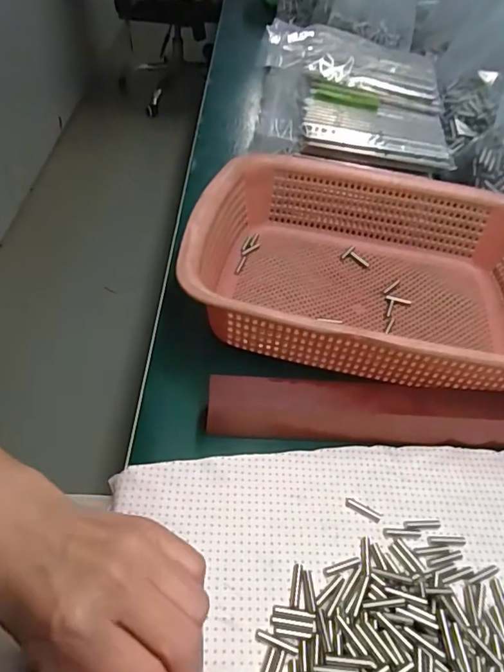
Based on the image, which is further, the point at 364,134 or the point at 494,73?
the point at 494,73

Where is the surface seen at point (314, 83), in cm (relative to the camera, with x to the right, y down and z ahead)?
(6.4, -26.0, 49.4)

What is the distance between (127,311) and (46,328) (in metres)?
0.284

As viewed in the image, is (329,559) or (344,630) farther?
(329,559)

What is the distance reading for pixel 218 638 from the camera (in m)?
0.254

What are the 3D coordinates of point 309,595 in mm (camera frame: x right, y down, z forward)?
(33, 147, 271)

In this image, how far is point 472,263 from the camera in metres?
0.477

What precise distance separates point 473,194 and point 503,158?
97 mm

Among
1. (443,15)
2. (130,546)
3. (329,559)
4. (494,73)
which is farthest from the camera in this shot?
(443,15)

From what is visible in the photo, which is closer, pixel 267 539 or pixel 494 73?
pixel 267 539

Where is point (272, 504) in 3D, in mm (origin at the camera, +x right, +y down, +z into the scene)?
(13, 109, 309)

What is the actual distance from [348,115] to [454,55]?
0.836ft

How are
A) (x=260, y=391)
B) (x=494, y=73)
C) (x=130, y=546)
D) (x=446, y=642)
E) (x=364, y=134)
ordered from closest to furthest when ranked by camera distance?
(x=130, y=546), (x=446, y=642), (x=260, y=391), (x=364, y=134), (x=494, y=73)

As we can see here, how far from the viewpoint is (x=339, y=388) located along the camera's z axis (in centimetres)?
32.6

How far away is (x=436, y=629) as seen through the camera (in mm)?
256

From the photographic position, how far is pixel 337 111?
0.474 m

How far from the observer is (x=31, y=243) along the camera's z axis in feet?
5.410

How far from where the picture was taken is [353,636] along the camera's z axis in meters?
0.255

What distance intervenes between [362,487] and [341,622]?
8.7cm

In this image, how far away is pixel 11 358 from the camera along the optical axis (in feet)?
5.036

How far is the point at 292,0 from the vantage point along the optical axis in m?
0.848

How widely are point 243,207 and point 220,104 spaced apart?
30.1cm

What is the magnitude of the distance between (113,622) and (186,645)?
0.034 metres
